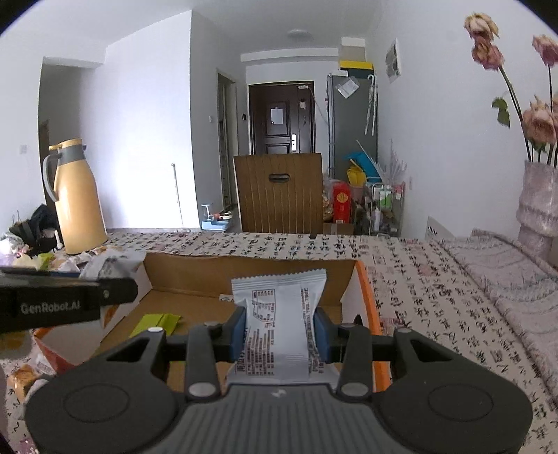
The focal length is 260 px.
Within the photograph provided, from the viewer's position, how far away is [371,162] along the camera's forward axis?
2.273 metres

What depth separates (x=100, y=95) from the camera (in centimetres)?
227.3

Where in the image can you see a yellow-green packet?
(157,323)

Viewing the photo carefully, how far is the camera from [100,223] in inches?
23.36

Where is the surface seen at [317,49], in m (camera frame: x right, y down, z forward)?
(0.622, -3.391, 3.334)

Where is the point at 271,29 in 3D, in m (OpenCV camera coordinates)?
(-0.112, -3.080, 2.604)

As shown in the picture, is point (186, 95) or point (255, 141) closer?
point (186, 95)

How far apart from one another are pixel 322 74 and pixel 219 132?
2.217 metres

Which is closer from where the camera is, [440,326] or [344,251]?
[440,326]

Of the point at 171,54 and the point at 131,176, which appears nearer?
the point at 171,54

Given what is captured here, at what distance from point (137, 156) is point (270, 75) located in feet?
9.280

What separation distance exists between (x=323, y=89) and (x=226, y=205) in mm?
2643

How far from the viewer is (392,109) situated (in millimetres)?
1888

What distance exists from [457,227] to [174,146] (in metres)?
2.672

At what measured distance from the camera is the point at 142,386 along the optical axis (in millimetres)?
52

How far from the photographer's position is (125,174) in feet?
8.770

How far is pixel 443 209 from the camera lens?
44.15 inches

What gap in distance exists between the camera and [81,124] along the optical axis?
244.3 centimetres
